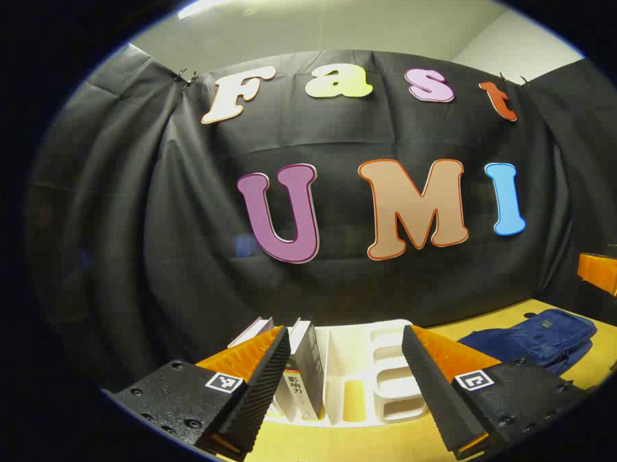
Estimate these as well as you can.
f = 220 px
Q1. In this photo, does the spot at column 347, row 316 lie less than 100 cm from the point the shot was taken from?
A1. yes

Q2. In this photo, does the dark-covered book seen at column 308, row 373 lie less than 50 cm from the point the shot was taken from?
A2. yes

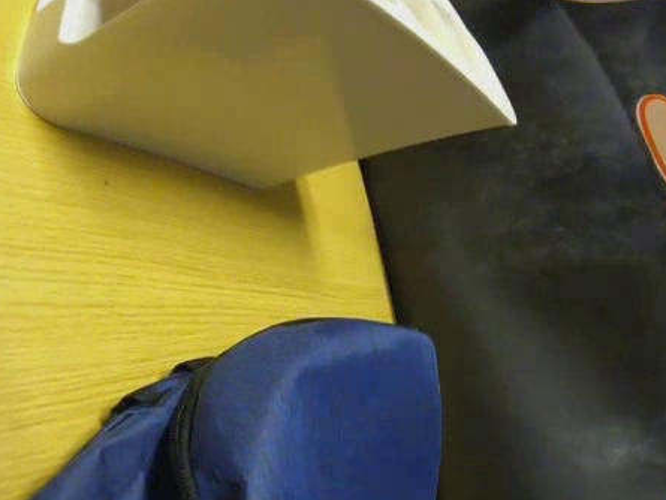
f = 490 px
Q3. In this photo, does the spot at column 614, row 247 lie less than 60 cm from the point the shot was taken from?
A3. yes

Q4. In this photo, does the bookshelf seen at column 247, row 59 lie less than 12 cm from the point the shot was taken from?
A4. no

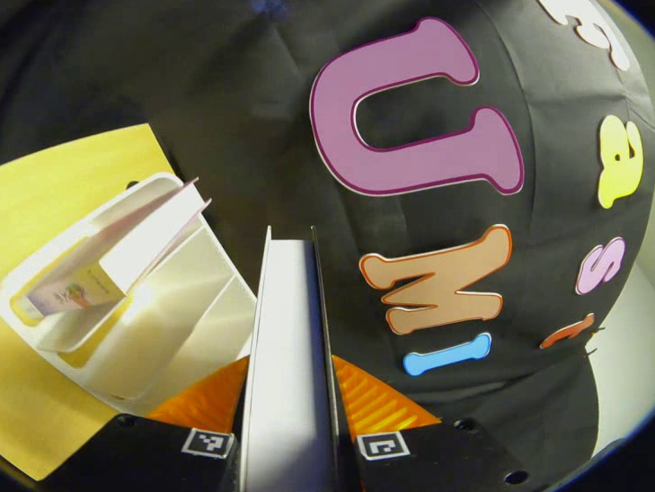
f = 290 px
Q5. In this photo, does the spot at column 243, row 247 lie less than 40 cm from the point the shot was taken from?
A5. no

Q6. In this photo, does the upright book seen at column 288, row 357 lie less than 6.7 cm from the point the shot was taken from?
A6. no

